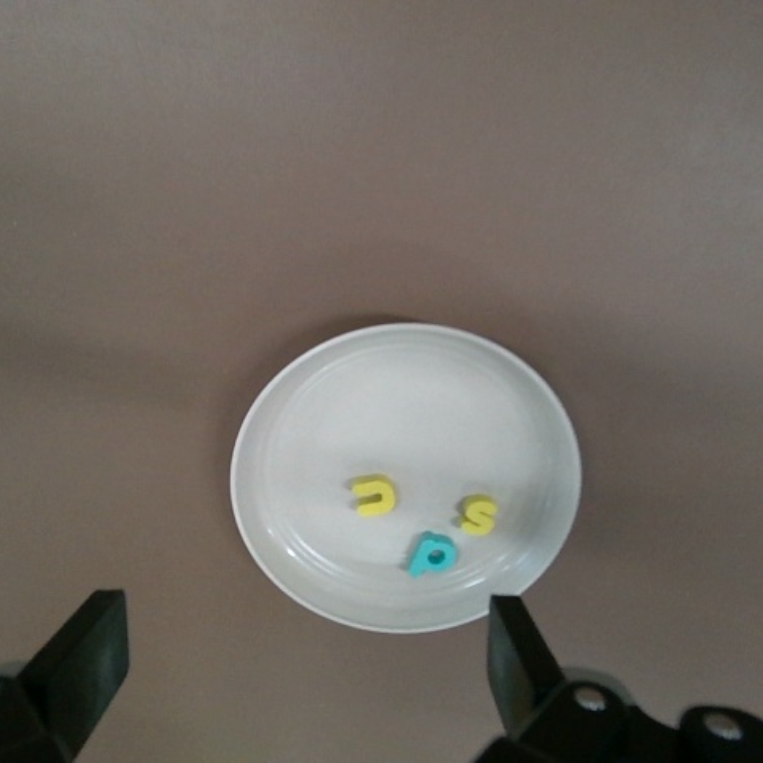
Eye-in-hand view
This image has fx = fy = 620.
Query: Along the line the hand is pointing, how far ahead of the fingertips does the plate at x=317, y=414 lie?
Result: 19.5 cm
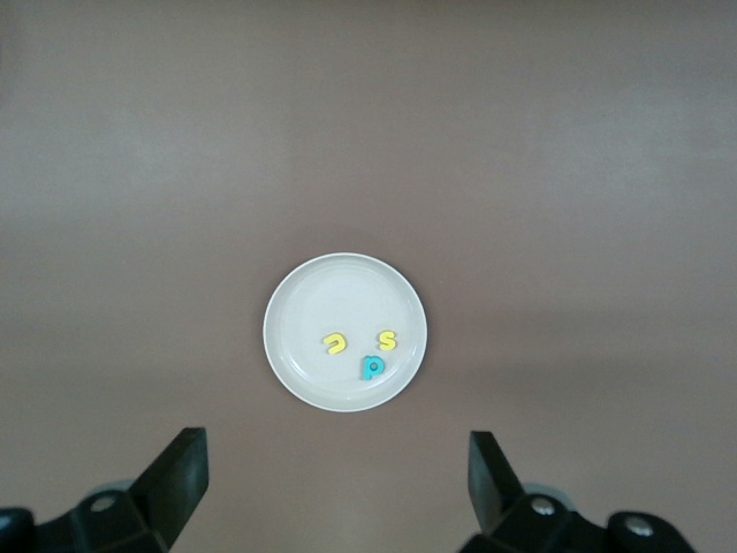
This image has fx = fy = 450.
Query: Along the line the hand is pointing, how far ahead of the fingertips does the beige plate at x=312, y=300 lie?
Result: 39.0 cm
